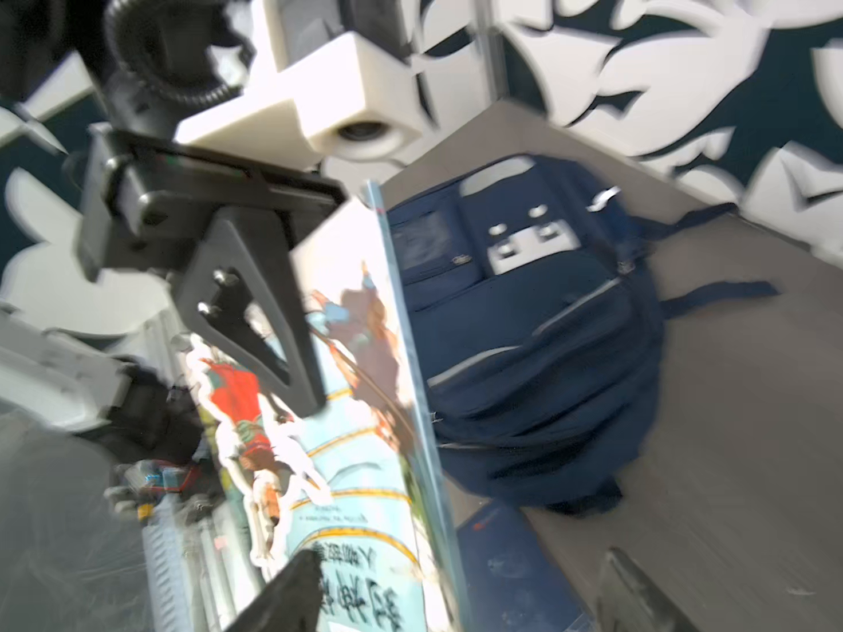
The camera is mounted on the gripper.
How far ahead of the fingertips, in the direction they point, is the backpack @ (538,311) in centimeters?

34cm along the approach axis.

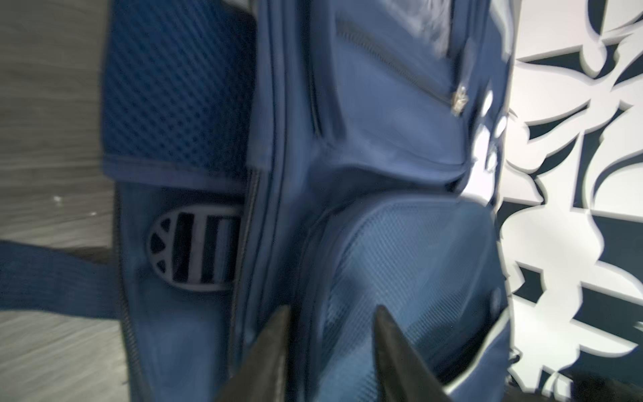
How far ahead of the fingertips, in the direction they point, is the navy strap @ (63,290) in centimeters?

1cm along the approach axis.

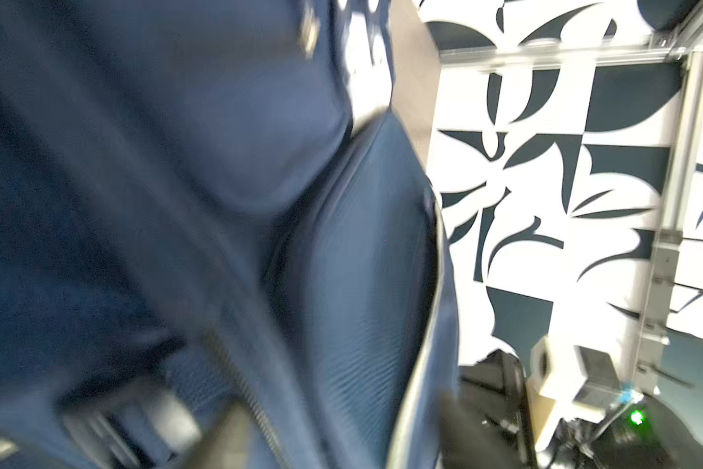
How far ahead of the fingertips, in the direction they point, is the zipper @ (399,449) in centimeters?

3cm along the approach axis.

